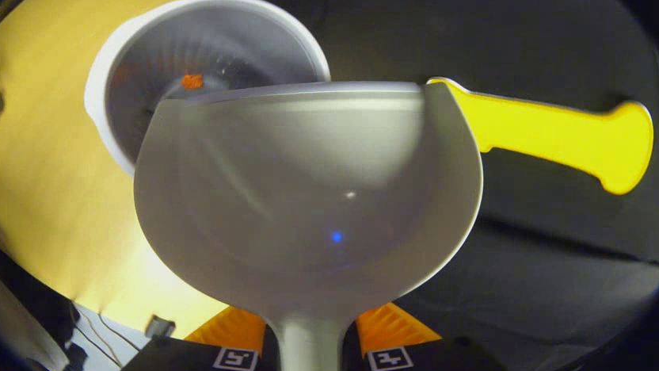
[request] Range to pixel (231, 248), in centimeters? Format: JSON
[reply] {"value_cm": 14.9}
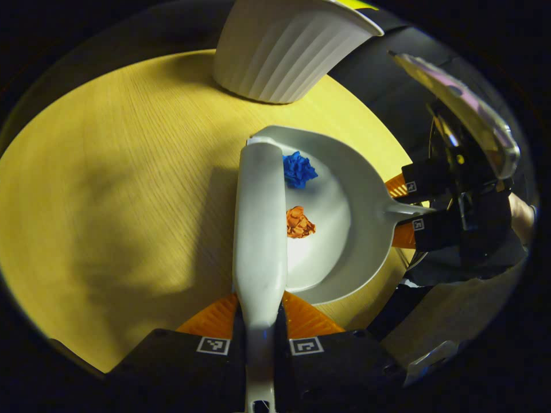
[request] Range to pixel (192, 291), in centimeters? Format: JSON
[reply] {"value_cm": 13.0}
